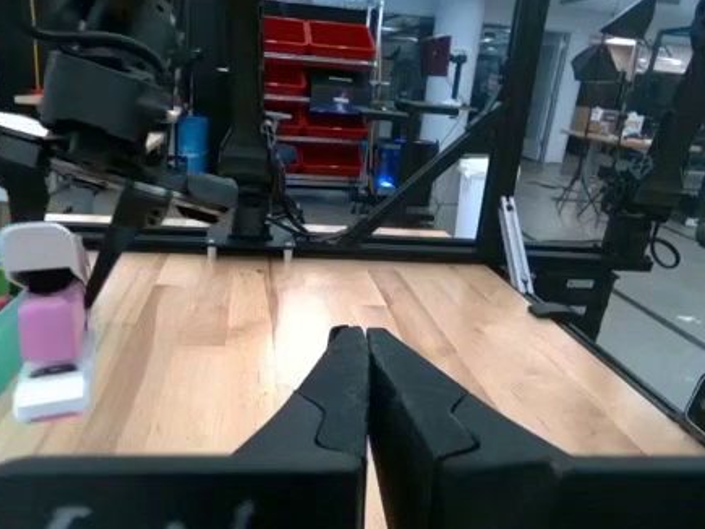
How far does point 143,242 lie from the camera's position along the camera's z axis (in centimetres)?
72.6

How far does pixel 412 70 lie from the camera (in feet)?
13.375

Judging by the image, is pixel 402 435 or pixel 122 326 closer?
pixel 402 435

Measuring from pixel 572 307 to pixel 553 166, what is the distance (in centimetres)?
366.0

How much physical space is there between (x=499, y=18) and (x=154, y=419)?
4373mm

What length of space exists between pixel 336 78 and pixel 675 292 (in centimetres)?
250.3

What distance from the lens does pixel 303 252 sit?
77.0cm

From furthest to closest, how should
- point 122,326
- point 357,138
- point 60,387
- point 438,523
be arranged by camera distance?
point 357,138, point 122,326, point 60,387, point 438,523

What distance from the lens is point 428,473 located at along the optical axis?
0.212ft

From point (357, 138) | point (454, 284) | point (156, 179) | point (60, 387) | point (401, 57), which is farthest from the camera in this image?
point (401, 57)

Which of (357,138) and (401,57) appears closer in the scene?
(357,138)

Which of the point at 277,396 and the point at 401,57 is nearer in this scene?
the point at 277,396

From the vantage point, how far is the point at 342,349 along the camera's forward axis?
0.307 ft

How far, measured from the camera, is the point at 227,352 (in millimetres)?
483

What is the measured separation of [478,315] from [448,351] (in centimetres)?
11.2

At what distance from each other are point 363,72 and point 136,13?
3681mm

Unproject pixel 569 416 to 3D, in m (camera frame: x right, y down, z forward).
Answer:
(0.180, 0.127, 0.447)

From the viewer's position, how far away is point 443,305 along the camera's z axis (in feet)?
2.114

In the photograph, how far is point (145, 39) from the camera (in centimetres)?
31.6

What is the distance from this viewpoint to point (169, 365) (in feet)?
1.479

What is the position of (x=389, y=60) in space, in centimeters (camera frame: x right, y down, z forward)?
(28.2, -158.2, 410.2)

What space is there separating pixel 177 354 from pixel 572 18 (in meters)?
4.677

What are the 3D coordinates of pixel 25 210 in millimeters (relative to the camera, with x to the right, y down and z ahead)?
(-190, -32, 292)
